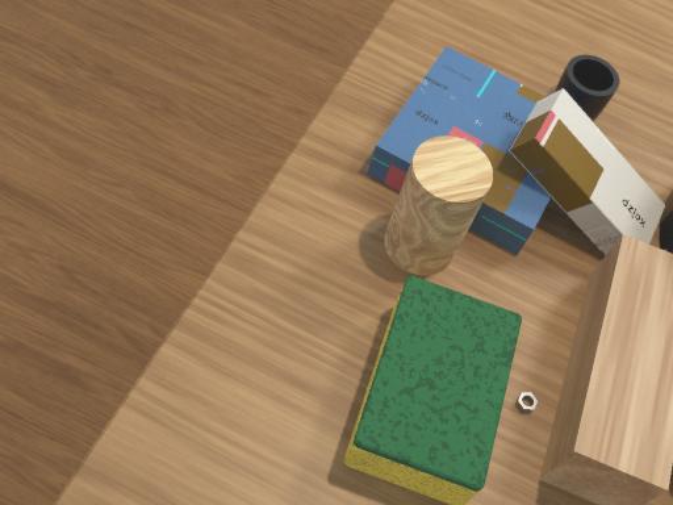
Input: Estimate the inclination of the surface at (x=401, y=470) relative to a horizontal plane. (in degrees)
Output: About 89°.
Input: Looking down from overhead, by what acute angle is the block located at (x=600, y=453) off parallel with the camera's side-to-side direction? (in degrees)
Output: About 69°.
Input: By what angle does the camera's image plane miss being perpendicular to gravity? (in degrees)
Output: About 33°.
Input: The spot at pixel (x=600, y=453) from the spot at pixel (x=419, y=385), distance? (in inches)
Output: About 3.6 in.
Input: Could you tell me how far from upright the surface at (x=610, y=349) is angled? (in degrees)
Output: About 90°.
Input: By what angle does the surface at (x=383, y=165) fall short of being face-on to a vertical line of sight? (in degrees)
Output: About 90°.
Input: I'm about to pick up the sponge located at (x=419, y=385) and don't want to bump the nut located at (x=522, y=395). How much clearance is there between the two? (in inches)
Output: About 0.6 in.
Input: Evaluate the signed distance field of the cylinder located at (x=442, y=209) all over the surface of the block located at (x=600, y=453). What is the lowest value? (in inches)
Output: About 3.2 in.
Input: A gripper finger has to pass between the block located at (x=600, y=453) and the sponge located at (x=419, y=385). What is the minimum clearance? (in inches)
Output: About 1.4 in.
